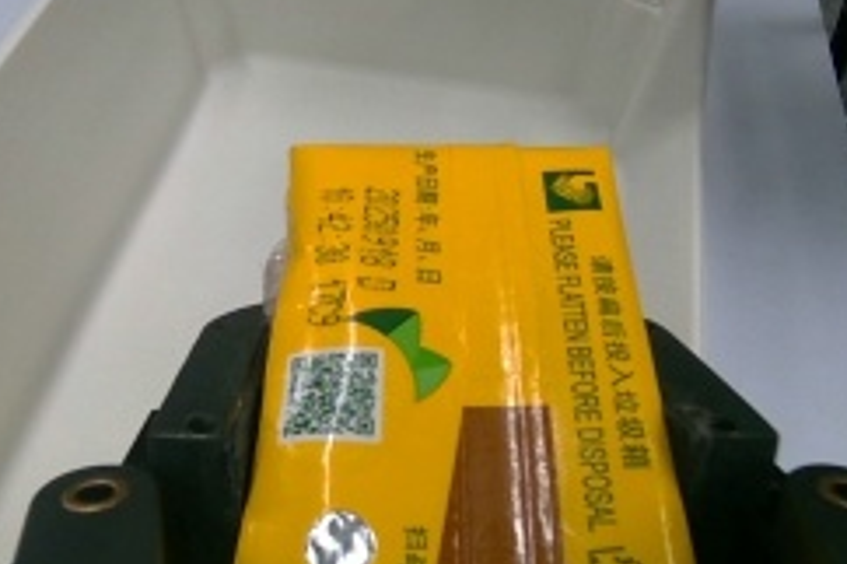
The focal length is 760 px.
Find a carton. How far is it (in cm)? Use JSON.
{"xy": [449, 467], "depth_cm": 7.9}
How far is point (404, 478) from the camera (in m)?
0.078
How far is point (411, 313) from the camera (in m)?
0.089
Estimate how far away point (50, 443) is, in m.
0.233
